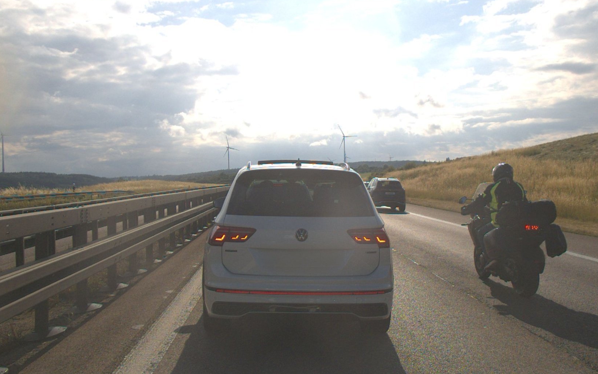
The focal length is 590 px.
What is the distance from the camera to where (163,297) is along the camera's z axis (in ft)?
24.7

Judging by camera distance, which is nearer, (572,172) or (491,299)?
(491,299)

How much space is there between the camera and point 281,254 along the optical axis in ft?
16.6

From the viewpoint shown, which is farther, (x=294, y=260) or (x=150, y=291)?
(x=150, y=291)

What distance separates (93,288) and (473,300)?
211 inches

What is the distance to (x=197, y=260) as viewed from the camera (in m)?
11.1

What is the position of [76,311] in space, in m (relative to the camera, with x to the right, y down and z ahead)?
(-2.73, 1.45, 7.21)

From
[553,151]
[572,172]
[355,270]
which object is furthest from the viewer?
[553,151]

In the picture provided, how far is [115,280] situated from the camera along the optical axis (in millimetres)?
8824

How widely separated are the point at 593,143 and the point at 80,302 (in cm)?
7783

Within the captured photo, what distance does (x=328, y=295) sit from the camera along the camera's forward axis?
502 cm

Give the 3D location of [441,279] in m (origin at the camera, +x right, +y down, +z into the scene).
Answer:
(2.19, 1.36, 9.15)

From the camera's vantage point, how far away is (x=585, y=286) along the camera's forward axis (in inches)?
344

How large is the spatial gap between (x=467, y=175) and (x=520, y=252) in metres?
54.1

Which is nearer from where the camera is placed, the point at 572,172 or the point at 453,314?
the point at 453,314

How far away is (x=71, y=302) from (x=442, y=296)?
498 cm

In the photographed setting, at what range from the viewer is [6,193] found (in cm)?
3542

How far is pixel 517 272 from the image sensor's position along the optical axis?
25.3 ft

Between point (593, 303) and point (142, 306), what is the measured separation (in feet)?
18.3

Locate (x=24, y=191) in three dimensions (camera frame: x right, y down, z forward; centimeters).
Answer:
(-1792, 31, 3809)

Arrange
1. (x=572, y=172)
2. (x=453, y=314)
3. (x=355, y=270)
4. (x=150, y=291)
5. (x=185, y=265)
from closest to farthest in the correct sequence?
(x=355, y=270)
(x=453, y=314)
(x=150, y=291)
(x=185, y=265)
(x=572, y=172)

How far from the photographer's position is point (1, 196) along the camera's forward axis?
36292mm

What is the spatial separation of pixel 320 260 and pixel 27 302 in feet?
7.94
